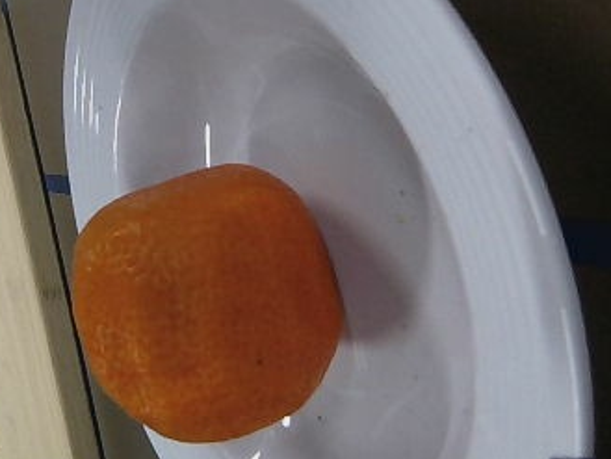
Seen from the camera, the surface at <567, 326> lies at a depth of 14.7 cm.
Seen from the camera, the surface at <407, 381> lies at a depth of 23.7 cm.
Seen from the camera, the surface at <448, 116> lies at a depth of 15.7 cm.
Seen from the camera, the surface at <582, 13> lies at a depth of 16.8 cm.
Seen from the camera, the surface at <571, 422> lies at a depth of 15.3 cm.
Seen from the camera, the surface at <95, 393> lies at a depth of 47.4 cm.
